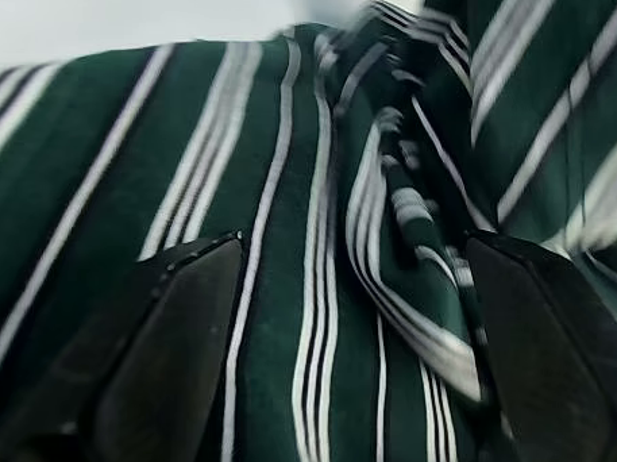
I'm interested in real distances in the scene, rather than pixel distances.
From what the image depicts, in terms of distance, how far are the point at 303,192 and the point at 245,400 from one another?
7.0cm

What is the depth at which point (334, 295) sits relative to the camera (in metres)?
0.127

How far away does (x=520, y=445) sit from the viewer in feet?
0.236

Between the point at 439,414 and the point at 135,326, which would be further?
the point at 439,414

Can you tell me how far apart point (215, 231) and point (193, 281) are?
0.043m

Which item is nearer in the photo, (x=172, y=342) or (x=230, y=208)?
(x=172, y=342)

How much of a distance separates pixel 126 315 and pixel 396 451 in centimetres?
8.5

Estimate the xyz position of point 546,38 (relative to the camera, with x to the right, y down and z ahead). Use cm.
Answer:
(7.2, -5.9, 12.0)

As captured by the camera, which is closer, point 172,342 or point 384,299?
point 172,342

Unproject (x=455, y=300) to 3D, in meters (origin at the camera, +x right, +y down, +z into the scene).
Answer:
(0.048, 0.022, 0.129)

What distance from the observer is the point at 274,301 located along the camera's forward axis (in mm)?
118

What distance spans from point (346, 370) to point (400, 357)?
19 millimetres

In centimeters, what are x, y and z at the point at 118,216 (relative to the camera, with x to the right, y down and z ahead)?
(-4.9, -0.4, 11.1)

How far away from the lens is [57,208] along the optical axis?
0.107m

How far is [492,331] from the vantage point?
0.084m

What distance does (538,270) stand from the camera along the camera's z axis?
69 millimetres

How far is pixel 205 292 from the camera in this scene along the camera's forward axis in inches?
3.28

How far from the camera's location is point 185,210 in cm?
12.1

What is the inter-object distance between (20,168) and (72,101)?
0.025 metres

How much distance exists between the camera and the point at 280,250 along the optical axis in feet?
0.418

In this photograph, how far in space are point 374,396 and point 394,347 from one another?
0.055 feet
